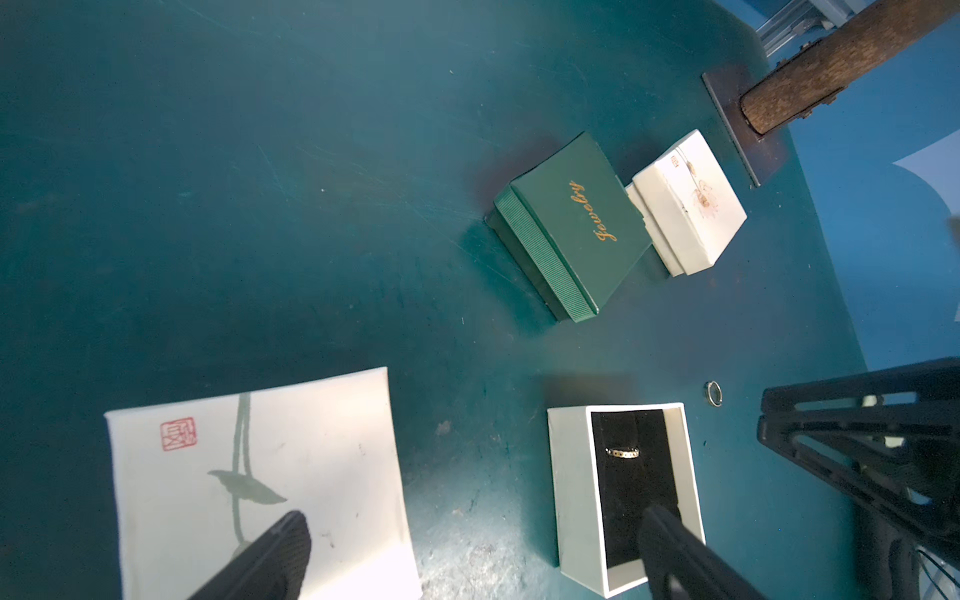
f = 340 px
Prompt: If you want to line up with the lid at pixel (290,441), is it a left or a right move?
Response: Left.

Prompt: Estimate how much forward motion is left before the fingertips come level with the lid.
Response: Approximately 2.6cm.

